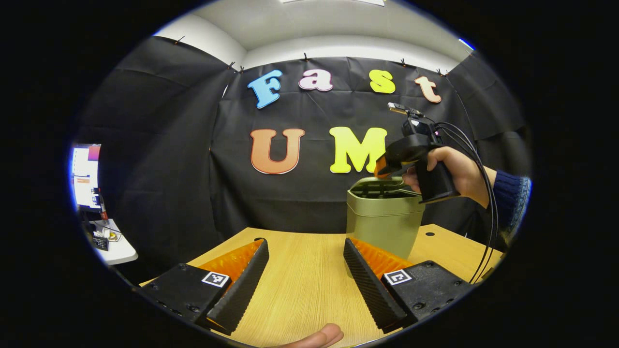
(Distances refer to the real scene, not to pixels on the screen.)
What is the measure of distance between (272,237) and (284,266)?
0.747ft

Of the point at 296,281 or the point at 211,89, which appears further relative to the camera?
the point at 211,89

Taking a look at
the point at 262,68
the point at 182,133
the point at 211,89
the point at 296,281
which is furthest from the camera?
the point at 262,68

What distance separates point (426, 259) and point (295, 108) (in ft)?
3.378

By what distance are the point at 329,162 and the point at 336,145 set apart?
0.109 metres

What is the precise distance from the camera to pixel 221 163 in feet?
2.452

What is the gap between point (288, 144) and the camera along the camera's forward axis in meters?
0.781

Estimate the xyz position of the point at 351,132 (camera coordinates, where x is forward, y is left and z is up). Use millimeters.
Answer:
(788, -228, 288)

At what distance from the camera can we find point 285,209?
2.480 feet

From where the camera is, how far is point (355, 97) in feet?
2.617

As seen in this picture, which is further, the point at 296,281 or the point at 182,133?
the point at 182,133

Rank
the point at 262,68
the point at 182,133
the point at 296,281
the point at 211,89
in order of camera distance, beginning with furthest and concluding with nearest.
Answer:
the point at 262,68 → the point at 211,89 → the point at 182,133 → the point at 296,281

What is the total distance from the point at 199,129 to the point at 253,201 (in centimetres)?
55.0

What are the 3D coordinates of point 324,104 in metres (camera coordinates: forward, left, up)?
(0.807, -0.083, 0.494)

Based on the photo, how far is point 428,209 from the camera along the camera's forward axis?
690 mm

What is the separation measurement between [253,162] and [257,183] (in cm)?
12.9

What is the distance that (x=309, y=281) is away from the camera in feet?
1.221

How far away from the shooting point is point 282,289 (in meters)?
0.320

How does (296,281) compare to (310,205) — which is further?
(310,205)

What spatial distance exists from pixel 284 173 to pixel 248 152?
238 millimetres

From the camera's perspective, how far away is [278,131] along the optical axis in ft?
2.579

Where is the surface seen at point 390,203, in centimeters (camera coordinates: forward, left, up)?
(28.5, -16.5, -5.9)

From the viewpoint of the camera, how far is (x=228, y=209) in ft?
2.470
